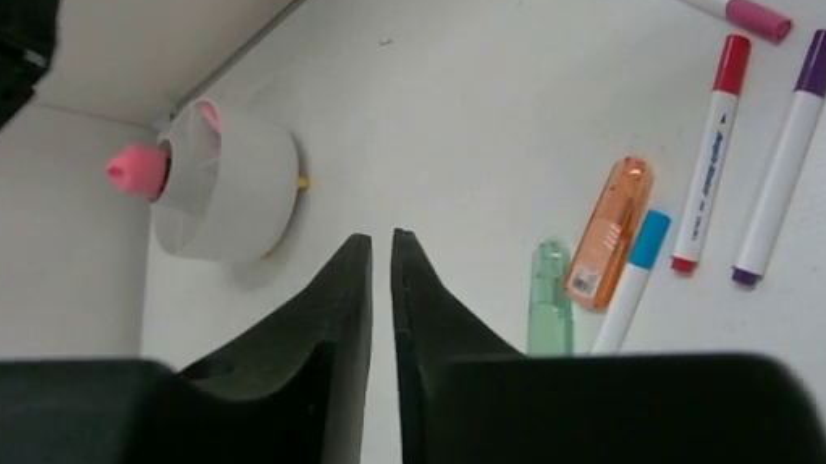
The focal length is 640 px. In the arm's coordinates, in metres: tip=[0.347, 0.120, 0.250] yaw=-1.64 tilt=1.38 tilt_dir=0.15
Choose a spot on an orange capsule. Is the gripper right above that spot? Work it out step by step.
Orange capsule: pixel (610, 232)
Going straight down, the gripper lands at: (768, 335)
Error right in the image ≈ -0.062 m
Error up in the image ≈ 0.061 m
Image right, in the arm's axes = (cos(yaw), sin(yaw)) = (cos(-1.64), sin(-1.64)) = (-0.069, -0.998)
Image up, in the arm's axes = (-sin(yaw), cos(yaw)) = (0.998, -0.069)
Move = error right · image right + error up · image up = -0.062 · (-0.069, -0.998) + 0.061 · (0.998, -0.069) = (0.065, 0.058) m
Target = tip + move = (0.347, 0.120) + (0.065, 0.058) = (0.412, 0.178) m
Distance to move = √(0.065² + 0.058²) = 0.087 m
Lined up (within 0.02 m)? 0.087 ≥ 0.02, so no
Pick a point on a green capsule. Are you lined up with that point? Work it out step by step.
Green capsule: pixel (548, 296)
Going straight down, the gripper lands at: (768, 335)
Error right in the image ≈ -0.115 m
Error up in the image ≈ 0.036 m
Image right, in the arm's axes = (cos(yaw), sin(yaw)) = (cos(-1.64), sin(-1.64)) = (-0.069, -0.998)
Image up, in the arm's axes = (-sin(yaw), cos(yaw)) = (0.998, -0.069)
Move = error right · image right + error up · image up = -0.115 · (-0.069, -0.998) + 0.036 · (0.998, -0.069) = (0.044, 0.112) m
Target = tip + move = (0.347, 0.120) + (0.044, 0.112) = (0.391, 0.232) m
Distance to move = √(0.044² + 0.112²) = 0.120 m
Lined up (within 0.02 m)? 0.120 ≥ 0.02, so no
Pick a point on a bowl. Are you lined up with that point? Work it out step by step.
Bowl: pixel (225, 186)
Going straight down, the gripper lands at: (768, 335)
Error right in the image ≈ -0.362 m
Error up in the image ≈ 0.156 m
Image right, in the arm's axes = (cos(yaw), sin(yaw)) = (cos(-1.64), sin(-1.64)) = (-0.069, -0.998)
Image up, in the arm's axes = (-sin(yaw), cos(yaw)) = (0.998, -0.069)
Move = error right · image right + error up · image up = -0.362 · (-0.069, -0.998) + 0.156 · (0.998, -0.069) = (0.181, 0.351) m
Target = tip + move = (0.347, 0.120) + (0.181, 0.351) = (0.528, 0.471) m
Distance to move = √(0.181² + 0.351²) = 0.395 m
Lined up (within 0.02 m)? 0.395 ≥ 0.02, so no
